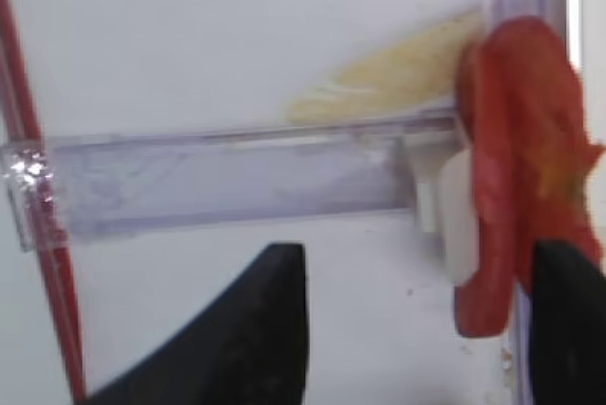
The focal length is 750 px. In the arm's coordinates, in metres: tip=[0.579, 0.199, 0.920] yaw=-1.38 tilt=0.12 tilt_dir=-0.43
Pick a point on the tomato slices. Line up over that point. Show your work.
Tomato slices: at (525, 165)
Where the gripper would land: (384, 93)
Offset right in the image: about 0.040 m
Offset up in the image: about -0.013 m
Image right, in the arm's axes = (cos(yaw), sin(yaw)) = (cos(-1.38), sin(-1.38)) = (0.190, -0.982)
Image up, in the arm's axes = (-sin(yaw), cos(yaw)) = (0.982, 0.190)
Move = offset right * image right + offset up * image up = 0.040 * (0.190, -0.982) + (-0.013) * (0.982, 0.190) = (-0.005, -0.042) m
Goal = tip + move = (0.579, 0.199) + (-0.005, -0.042) = (0.574, 0.157) m
Distance to move = sqrt((-0.005)^2 + (-0.042)^2) = 0.042 m
Already lined up (within 0.02 m)? 0.042 >= 0.02, so no
